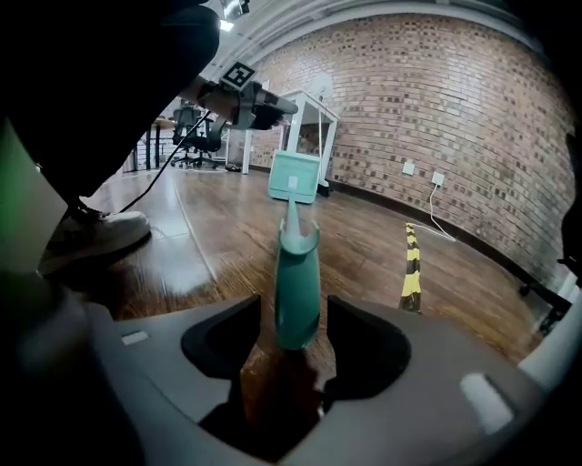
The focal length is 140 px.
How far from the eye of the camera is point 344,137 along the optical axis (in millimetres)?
1183

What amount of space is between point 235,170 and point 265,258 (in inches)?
71.55

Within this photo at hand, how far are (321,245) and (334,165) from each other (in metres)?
1.31

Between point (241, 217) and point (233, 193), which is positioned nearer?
point (241, 217)

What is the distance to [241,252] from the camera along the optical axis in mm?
246

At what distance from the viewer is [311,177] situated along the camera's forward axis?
2.078 ft

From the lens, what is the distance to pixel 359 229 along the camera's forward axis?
1.501ft

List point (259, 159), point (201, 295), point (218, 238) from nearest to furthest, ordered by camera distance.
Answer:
point (201, 295), point (218, 238), point (259, 159)

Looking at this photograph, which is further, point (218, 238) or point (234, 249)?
point (218, 238)

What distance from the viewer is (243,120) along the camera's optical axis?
26.2 cm

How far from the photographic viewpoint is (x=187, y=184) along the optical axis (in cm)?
70.8

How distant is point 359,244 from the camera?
356 millimetres

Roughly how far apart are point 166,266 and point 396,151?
4.959 feet

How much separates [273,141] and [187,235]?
211.1 centimetres

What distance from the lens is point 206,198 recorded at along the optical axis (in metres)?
0.51

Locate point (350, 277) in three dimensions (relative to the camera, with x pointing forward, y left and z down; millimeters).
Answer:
(230, -107, 83)

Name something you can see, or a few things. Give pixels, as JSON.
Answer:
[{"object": "teal grip", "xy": [297, 282]}]

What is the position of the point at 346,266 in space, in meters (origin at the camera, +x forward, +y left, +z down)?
(0.257, -0.109, 0.069)
